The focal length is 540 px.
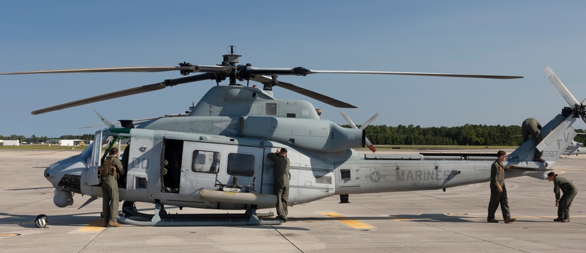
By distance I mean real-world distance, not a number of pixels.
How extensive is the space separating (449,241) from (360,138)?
335 centimetres

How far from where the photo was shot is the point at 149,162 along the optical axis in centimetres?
1184

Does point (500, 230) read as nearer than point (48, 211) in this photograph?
Yes

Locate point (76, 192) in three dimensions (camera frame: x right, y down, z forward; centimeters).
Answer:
(-476, 144, 1193)

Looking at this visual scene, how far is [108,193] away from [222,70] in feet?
11.6

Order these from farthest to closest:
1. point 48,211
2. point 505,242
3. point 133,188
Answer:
point 48,211 > point 133,188 > point 505,242

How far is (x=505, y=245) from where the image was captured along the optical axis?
9442mm

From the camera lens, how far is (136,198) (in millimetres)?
11850

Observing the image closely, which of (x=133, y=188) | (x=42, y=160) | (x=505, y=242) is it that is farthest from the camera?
(x=42, y=160)

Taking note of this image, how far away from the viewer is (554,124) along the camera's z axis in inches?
549

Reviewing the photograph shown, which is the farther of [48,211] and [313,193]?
[48,211]

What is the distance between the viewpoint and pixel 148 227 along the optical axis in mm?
11435

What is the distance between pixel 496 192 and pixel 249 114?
619 centimetres

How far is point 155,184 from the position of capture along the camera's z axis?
1178 cm

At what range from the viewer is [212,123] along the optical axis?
12432 millimetres

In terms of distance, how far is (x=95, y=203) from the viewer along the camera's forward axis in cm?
1724

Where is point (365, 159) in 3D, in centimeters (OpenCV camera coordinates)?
(178, 81, 1309)

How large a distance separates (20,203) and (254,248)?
1104 centimetres

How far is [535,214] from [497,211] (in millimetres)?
1055

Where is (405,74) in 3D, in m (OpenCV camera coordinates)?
(2.40, -1.11, 11.35)

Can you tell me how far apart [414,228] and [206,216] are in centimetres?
475

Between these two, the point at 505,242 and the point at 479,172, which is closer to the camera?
the point at 505,242

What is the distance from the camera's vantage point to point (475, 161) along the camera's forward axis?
532 inches
